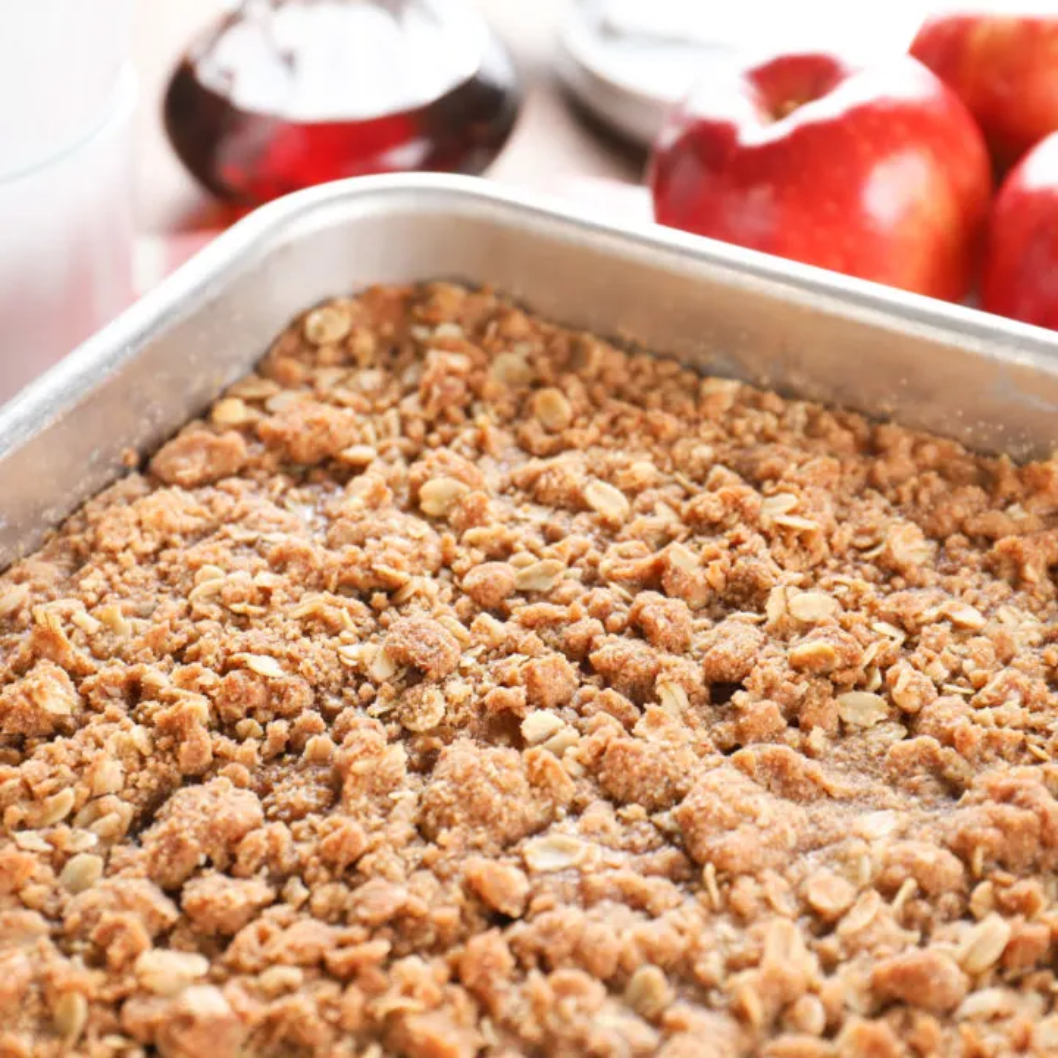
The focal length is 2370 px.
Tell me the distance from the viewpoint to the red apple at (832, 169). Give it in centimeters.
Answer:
54.3 centimeters
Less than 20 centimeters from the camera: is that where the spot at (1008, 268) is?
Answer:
No
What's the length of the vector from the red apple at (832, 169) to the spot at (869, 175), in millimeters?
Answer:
8 millimeters
